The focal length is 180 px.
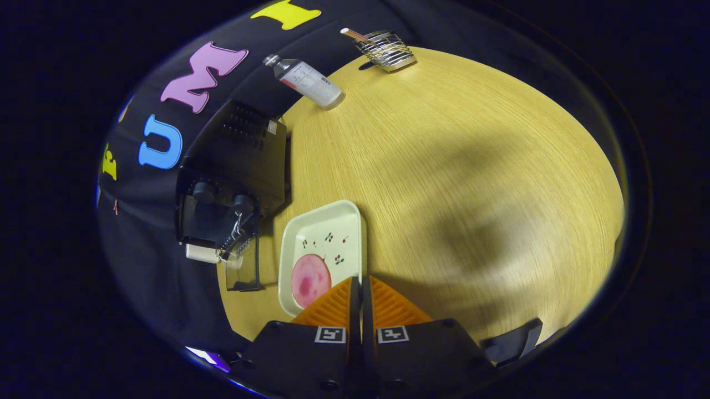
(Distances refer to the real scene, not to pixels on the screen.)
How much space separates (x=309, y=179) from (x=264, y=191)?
76 mm

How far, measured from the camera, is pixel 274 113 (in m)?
0.581

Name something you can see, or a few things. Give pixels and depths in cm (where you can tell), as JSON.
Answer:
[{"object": "wire rack holder", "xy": [388, 51]}, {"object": "wooden table", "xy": [472, 183], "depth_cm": 13.3}, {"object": "clear bottle", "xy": [308, 81]}, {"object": "pale square plate", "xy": [328, 238], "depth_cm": 20.9}, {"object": "black toaster oven", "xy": [233, 166], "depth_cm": 20.9}]

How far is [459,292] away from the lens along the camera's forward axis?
0.374 feet

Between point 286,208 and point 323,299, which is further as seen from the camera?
point 286,208

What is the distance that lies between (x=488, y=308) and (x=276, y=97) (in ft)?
2.729

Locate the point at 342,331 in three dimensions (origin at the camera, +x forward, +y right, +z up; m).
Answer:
(0.065, -0.008, -0.066)

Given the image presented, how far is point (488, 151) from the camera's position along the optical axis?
128 mm

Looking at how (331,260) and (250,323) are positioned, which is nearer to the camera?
(331,260)

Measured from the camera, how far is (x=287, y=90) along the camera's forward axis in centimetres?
50.9

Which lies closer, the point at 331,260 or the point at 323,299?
the point at 323,299

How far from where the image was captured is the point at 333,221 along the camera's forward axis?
0.697 ft

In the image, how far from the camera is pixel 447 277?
0.125 m

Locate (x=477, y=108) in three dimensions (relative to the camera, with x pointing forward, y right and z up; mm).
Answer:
(139, 129, 124)

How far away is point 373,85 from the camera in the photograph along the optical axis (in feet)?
0.859

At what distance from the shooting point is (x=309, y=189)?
0.272 m

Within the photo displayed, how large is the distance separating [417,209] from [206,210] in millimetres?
524

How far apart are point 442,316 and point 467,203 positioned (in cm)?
11.2
